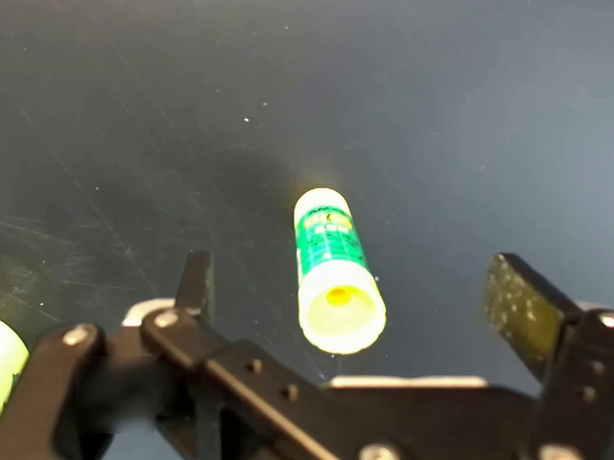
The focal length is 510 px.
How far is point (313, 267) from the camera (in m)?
0.193
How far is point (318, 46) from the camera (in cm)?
25.9
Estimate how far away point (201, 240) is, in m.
0.299
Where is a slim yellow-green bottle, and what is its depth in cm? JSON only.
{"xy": [340, 299], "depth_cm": 19.0}
